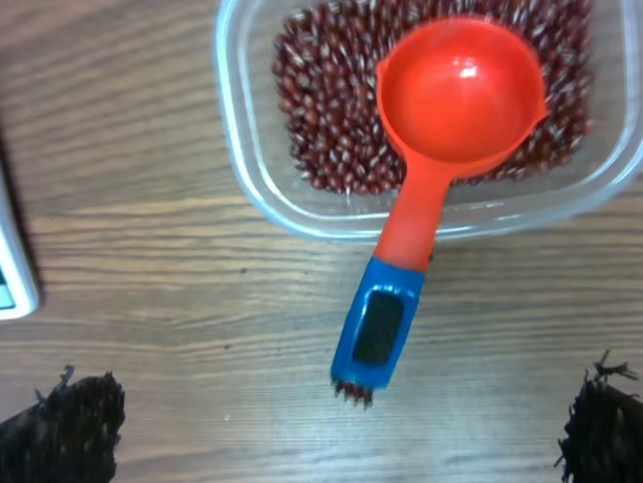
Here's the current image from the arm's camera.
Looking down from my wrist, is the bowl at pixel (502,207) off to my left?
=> no
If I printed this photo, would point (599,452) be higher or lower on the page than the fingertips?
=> lower
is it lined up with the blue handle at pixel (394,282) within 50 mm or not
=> yes
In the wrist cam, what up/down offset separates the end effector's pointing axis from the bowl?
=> up by 6 mm
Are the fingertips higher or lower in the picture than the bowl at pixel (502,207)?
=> lower
